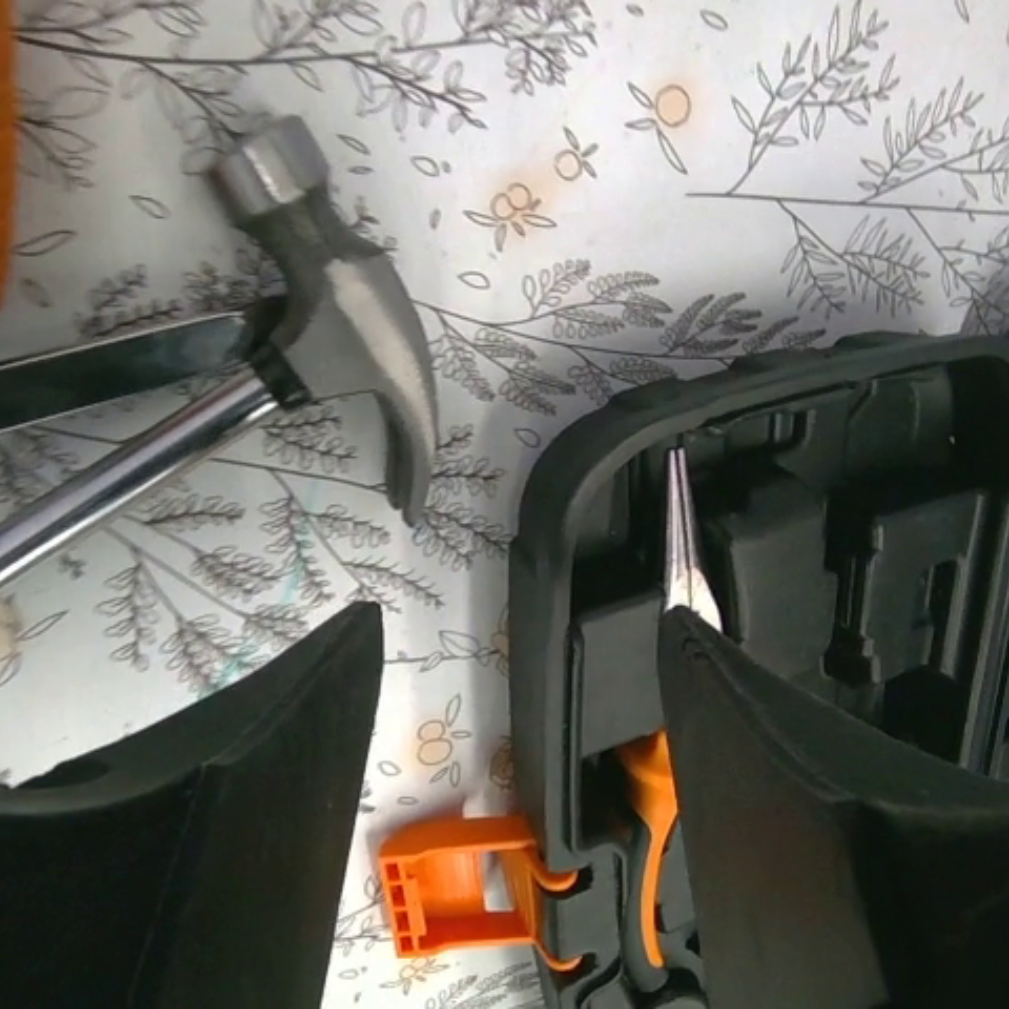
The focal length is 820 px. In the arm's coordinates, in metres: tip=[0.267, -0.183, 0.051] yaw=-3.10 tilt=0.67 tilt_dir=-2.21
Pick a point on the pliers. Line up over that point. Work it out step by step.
Pliers: pixel (680, 526)
Where the gripper would land: (437, 537)
Gap right in the image ~ 0.050 m
Gap up in the image ~ 0.002 m
Image right, in the arm's axes = (cos(yaw), sin(yaw)) = (cos(-3.10), sin(-3.10)) = (-0.999, -0.042)
Image up, in the arm's axes = (-sin(yaw), cos(yaw)) = (0.042, -0.999)
Move = gap right * image right + gap up * image up = 0.050 * (-0.999, -0.042) + 0.002 * (0.042, -0.999) = (-0.050, -0.004) m
Goal = tip + move = (0.267, -0.183) + (-0.050, -0.004) = (0.217, -0.187) m
Length of the move = sqrt((-0.050)**2 + (-0.004)**2) = 0.050 m
Lined up to begin with (within 0.02 m)? 0.050 >= 0.02, so no
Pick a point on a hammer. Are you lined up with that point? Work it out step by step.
Hammer: pixel (326, 284)
Where the gripper would land: (437, 537)
Gap right in the image ~ -0.024 m
Gap up in the image ~ 0.058 m
Image right, in the arm's axes = (cos(yaw), sin(yaw)) = (cos(-3.10), sin(-3.10)) = (-0.999, -0.042)
Image up, in the arm's axes = (-sin(yaw), cos(yaw)) = (0.042, -0.999)
Move = gap right * image right + gap up * image up = -0.024 * (-0.999, -0.042) + 0.058 * (0.042, -0.999) = (0.026, -0.057) m
Goal = tip + move = (0.267, -0.183) + (0.026, -0.057) = (0.293, -0.240) m
Length of the move = sqrt(0.026**2 + (-0.057)**2) = 0.063 m
Lined up (within 0.02 m)? 0.063 >= 0.02, so no
